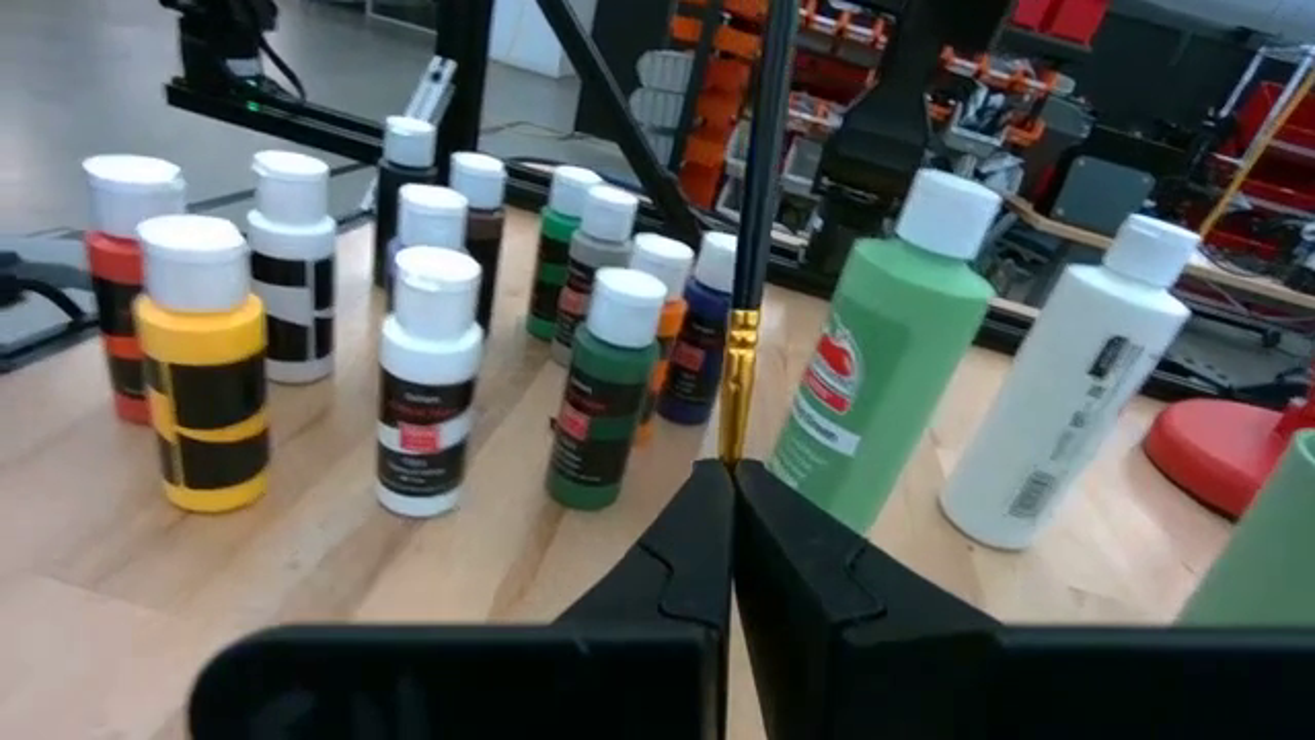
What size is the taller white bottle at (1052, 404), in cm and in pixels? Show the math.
Real size ≈ 16.1 cm
Opposite edges: (967, 532), (1172, 225)
Size in the image = sqrt((1172 - 967)^2 + (532 - 225)^2) = 369 px
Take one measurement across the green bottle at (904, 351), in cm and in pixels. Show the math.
Real size ≈ 4.5 cm
Opposite edges: (831, 315), (950, 374)
Size in the image = sqrt((950 - 831)^2 + (374 - 315)^2) = 133 px
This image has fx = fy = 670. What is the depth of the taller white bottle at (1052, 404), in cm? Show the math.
Depth = focal length * real size / size in the image = 670 * 16.1 / 369 = 29.2 cm
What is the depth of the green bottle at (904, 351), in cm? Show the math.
Depth = focal length * real size / size in the image = 670 * 4.5 / 133 = 22.7 cm
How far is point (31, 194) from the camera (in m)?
2.039
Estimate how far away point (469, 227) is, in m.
0.339
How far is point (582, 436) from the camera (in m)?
0.263
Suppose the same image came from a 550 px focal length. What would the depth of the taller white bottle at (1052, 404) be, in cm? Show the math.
Depth = focal length * real size / size in the image = 550 * 16.1 / 369 = 24.0 cm
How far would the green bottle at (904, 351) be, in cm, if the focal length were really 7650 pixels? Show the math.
Depth = focal length * real size / size in the image = 7650 * 4.5 / 133 = 258.8 cm
